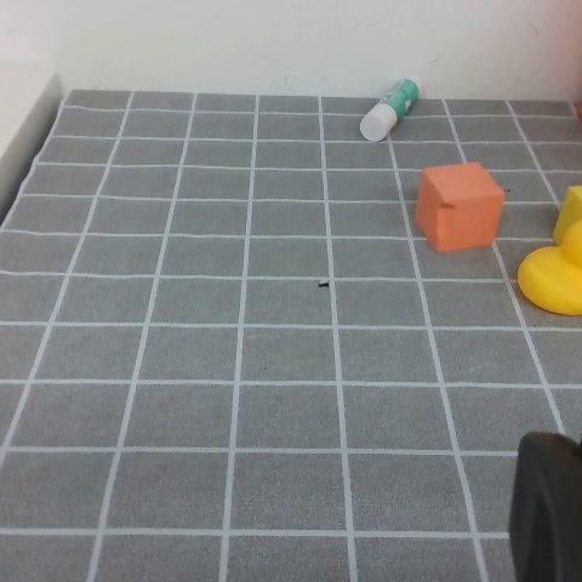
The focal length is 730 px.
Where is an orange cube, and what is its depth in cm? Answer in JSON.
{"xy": [461, 199], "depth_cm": 40.7}
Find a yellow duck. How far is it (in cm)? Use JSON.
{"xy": [569, 279], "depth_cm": 38.1}
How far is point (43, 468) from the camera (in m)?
0.309
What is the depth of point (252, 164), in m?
0.503
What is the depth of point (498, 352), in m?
0.367
